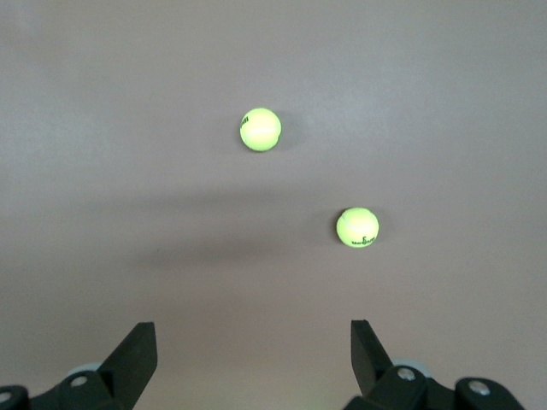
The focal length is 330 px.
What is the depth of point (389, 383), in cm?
10.1
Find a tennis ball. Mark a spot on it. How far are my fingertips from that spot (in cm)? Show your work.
Where the fingertips would meet: pixel (253, 326), depth ≈ 16.4 cm
Tennis ball: pixel (261, 124), depth ≈ 51.5 cm
Forward = object depth - fingertip depth = 51.5 - 16.4 = 35.1 cm
Right of the fingertips ≈ -1.2 cm
Down from the fingertips ≈ -18.8 cm
Distance = sqrt(forward^2 + right^2 + down^2) = sqrt(35.1^2 + (-1.2)^2 + (-18.8)^2) = 39.8 cm
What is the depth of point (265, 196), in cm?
59.5
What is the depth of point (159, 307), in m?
0.638
